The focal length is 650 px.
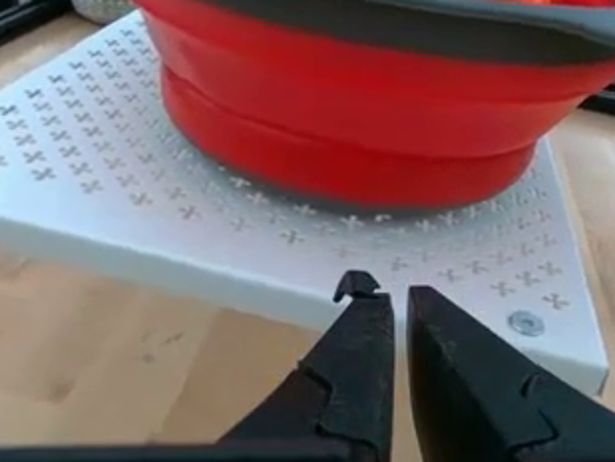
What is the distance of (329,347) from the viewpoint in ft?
0.265

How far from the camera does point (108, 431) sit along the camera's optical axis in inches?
11.63

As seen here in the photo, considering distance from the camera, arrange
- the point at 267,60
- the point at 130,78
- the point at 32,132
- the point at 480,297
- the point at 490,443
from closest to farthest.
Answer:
the point at 490,443 < the point at 267,60 < the point at 480,297 < the point at 32,132 < the point at 130,78

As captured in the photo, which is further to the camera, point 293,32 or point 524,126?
point 524,126

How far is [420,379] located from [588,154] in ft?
1.970

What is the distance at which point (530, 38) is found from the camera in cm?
14.1

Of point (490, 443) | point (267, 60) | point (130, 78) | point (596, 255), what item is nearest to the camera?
point (490, 443)

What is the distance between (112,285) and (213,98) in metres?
0.206

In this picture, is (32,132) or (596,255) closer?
(32,132)

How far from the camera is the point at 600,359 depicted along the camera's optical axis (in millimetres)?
176

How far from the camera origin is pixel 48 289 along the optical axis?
1.179ft

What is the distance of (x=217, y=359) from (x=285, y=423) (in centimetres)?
28.0

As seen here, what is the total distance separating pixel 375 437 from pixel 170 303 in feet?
1.026

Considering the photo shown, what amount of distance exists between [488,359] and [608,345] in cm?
35.8

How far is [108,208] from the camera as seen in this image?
0.655 ft

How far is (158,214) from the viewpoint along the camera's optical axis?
20.2cm

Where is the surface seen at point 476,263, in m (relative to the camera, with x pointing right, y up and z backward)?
(0.053, -0.010, -0.202)

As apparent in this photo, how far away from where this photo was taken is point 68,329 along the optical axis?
0.339m

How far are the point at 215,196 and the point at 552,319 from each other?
0.112m

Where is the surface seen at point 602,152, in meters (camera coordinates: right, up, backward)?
(0.297, 0.079, -0.633)

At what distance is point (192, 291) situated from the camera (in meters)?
0.191

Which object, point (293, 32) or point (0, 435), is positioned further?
point (0, 435)

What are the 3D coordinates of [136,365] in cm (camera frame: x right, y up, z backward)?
(-8.4, -6.6, -32.5)
